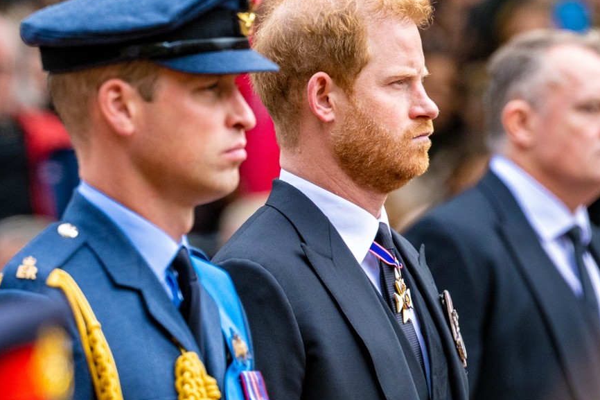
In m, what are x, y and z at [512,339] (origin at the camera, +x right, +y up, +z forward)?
(0.78, -0.51, 8.72)

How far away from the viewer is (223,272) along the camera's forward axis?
20.0ft

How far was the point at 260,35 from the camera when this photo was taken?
265 inches

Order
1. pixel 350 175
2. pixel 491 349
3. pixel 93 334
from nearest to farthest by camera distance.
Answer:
pixel 93 334 → pixel 350 175 → pixel 491 349

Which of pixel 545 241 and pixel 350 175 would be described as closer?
pixel 350 175

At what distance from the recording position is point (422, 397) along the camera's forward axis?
6252 millimetres

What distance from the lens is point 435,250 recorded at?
9076 mm

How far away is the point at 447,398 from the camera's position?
643cm

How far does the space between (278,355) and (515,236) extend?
353 centimetres

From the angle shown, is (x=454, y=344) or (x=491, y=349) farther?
(x=491, y=349)

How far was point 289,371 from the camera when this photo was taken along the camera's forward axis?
586 centimetres

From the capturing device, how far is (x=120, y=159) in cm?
553

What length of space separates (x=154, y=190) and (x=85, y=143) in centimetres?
24

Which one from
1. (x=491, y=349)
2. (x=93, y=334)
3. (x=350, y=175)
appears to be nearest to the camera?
(x=93, y=334)

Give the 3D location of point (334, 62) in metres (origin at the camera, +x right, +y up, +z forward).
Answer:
(0.09, 0.37, 6.39)

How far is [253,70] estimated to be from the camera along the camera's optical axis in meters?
5.57

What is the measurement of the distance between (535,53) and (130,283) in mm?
5285

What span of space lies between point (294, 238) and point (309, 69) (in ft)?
1.61

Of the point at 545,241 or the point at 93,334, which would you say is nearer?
the point at 93,334

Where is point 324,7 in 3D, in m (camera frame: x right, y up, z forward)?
(0.07, 0.52, 6.42)

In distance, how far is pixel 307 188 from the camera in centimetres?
650

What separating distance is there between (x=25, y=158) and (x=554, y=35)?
120 inches

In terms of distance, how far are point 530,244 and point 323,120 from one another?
3.02 meters
